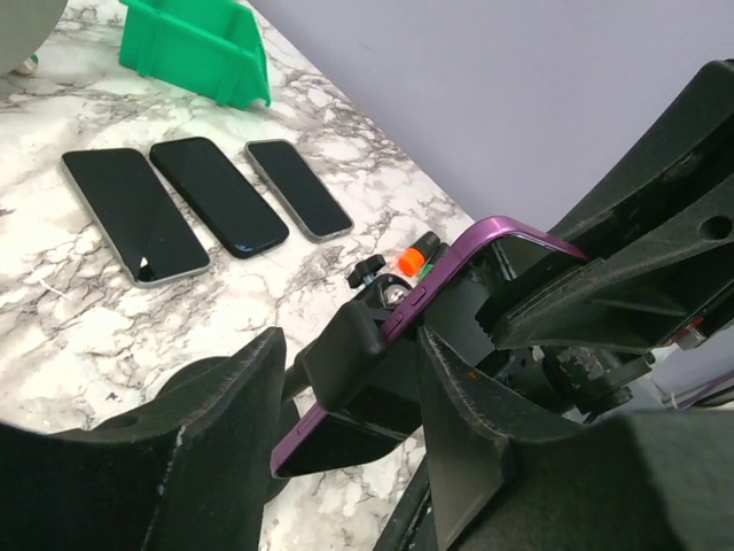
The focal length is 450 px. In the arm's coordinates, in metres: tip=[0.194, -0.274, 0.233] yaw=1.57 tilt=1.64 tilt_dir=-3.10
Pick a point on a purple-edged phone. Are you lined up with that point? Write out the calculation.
Purple-edged phone: at (317, 429)
Spot straight below the gripper: (350, 338)
Gap right in the picture ≈ 0.009 m, after correcting for the viewing angle (in raw pixels, the point is left of the landing spot)
Gap up in the picture ≈ -0.013 m
Picture right, in the arm's axes = (cos(yaw), sin(yaw)) = (cos(1.57), sin(1.57)) = (0.001, 1.000)
Picture up, in the arm's axes = (-sin(yaw), cos(yaw)) = (-1.000, 0.001)
Move = gap right · picture right + gap up · picture up = 0.009 · (0.001, 1.000) + (-0.013) · (-1.000, 0.001) = (0.013, 0.009) m
Target = tip + move = (0.194, -0.274) + (0.013, 0.009) = (0.207, -0.265) m
Distance to move = √(0.013² + 0.009²) = 0.016 m
Lined up (within 0.02 m)? 0.016 < 0.02, so yes
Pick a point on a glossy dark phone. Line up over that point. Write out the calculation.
Glossy dark phone: at (319, 217)
Spot straight below the gripper: (350, 338)
Gap right in the picture ≈ 0.054 m, after correcting for the viewing angle (in raw pixels, the point is left of the landing spot)
Gap up in the picture ≈ 0.325 m
Picture right, in the arm's axes = (cos(yaw), sin(yaw)) = (cos(1.57), sin(1.57)) = (0.001, 1.000)
Picture up, in the arm's axes = (-sin(yaw), cos(yaw)) = (-1.000, 0.001)
Move = gap right · picture right + gap up · picture up = 0.054 · (0.001, 1.000) + 0.325 · (-1.000, 0.001) = (-0.325, 0.054) m
Target = tip + move = (0.194, -0.274) + (-0.325, 0.054) = (-0.131, -0.220) m
Distance to move = √((-0.325)² + 0.054²) = 0.329 m
Already lined up (within 0.02 m)? 0.329 ≥ 0.02, so no
